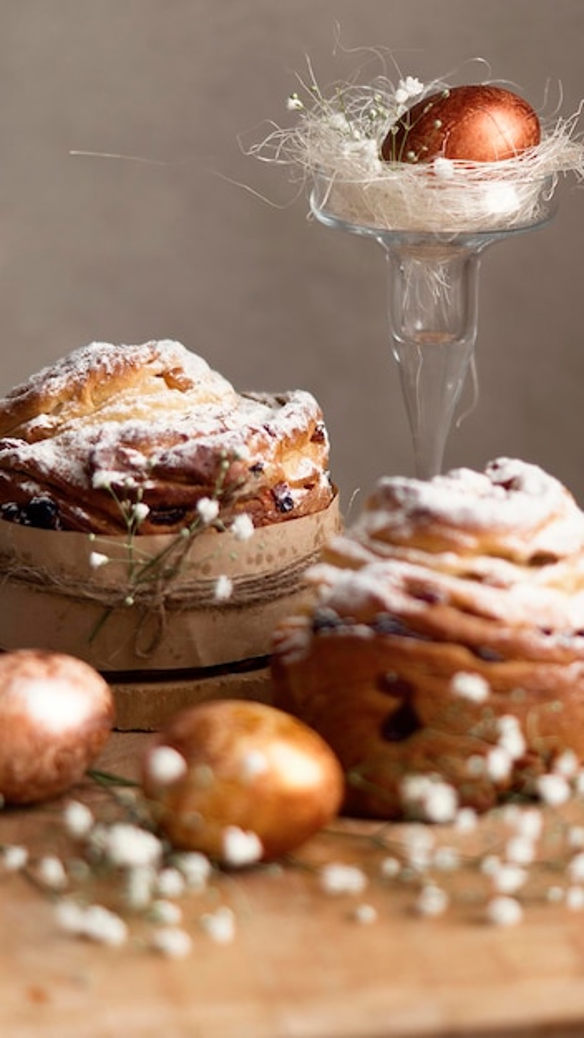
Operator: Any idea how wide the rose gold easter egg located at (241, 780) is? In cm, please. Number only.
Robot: 4.4
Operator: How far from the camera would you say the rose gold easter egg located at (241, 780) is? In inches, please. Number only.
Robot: 27.3
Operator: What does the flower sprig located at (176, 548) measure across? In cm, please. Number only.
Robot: 5.3
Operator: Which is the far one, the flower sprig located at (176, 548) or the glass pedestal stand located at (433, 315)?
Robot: glass pedestal stand
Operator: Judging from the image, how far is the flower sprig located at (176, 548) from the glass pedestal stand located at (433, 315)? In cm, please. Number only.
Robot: 24.1
